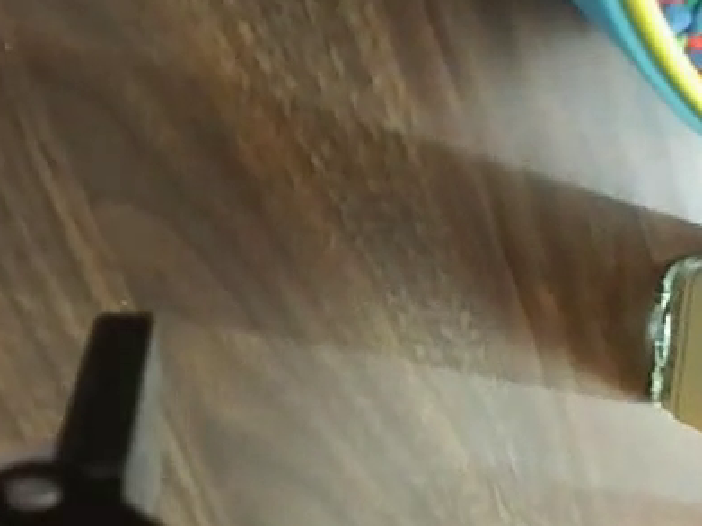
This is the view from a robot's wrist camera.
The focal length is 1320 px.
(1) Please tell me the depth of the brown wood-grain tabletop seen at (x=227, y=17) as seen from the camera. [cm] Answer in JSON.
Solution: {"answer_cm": 25.9}
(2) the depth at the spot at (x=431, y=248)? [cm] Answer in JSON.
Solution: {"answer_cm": 30.4}
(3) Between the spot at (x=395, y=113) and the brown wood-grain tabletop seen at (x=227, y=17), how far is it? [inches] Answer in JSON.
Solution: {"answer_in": 1.9}
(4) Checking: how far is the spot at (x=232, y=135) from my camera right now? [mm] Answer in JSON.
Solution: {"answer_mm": 267}
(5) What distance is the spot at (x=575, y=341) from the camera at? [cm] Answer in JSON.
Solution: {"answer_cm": 33.8}
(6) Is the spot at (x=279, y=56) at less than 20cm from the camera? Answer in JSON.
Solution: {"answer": false}
